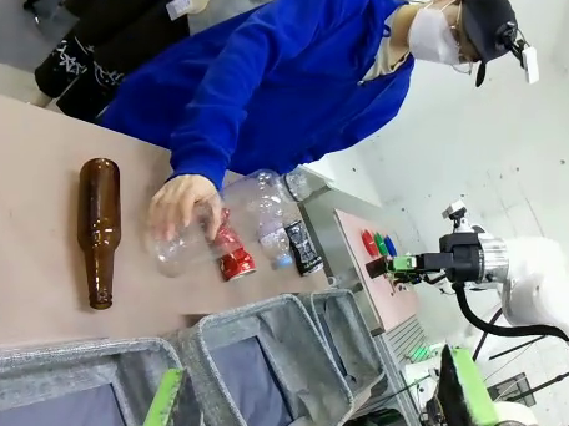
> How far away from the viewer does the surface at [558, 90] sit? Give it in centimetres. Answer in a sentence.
The camera is separated from the surface at [558, 90] by 291.6 cm.
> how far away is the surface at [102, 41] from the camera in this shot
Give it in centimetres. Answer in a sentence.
From the lens, the surface at [102, 41] is about 128.4 cm away.
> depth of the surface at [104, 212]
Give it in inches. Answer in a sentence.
The depth of the surface at [104, 212] is 20.3 in.
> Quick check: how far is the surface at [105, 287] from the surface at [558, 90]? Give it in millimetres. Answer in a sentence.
The surface at [105, 287] and the surface at [558, 90] sit about 3485 mm from each other.
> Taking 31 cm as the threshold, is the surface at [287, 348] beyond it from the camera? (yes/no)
yes
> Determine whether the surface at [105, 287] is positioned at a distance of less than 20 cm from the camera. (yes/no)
no
